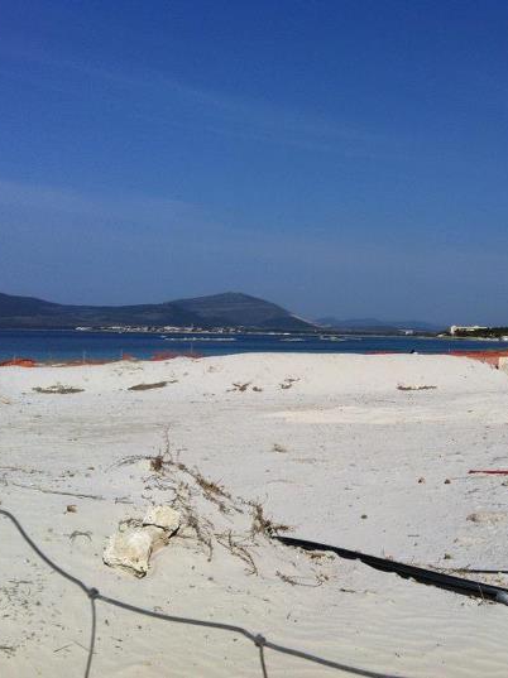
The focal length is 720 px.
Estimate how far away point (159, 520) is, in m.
6.457
